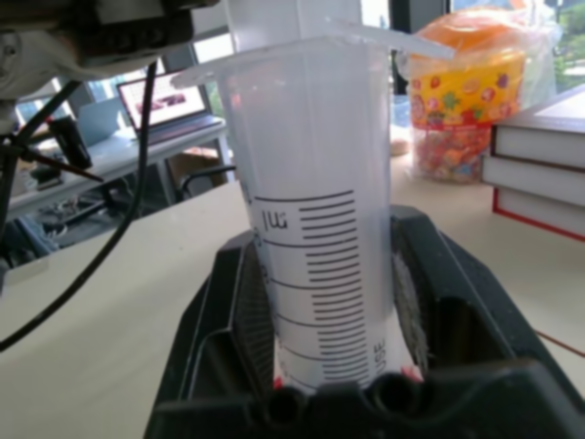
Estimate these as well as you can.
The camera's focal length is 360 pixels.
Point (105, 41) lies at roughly 100 mm from the camera.
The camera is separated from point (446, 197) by 446 mm.
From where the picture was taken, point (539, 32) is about 375 mm away.
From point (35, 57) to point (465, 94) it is 406 mm.
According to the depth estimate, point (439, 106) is 428 mm from the camera.
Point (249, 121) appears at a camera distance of 72 mm.
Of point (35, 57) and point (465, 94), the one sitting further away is point (465, 94).
